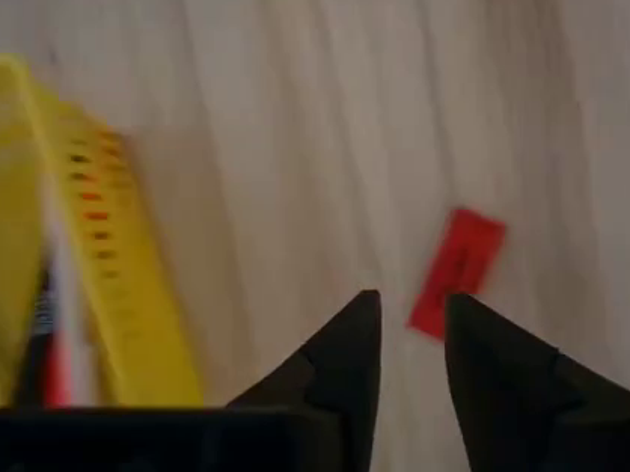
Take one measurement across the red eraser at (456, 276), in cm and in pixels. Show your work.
Physical span: about 4.9 cm
Edge pixels: (433, 335), (481, 216)
Span in pixels = sqrt((481 - 433)^2 + (335 - 216)^2) = 128 px
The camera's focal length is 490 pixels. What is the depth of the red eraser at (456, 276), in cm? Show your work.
Distance = focal length * physical span / span in pixels = 490 * 4.9 / 128 = 18.8 cm
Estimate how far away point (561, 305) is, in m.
0.184
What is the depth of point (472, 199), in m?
0.188
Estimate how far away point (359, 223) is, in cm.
19.4
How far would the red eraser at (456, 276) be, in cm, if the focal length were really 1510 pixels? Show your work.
Distance = focal length * physical span / span in pixels = 1510 * 4.9 / 128 = 57.8 cm
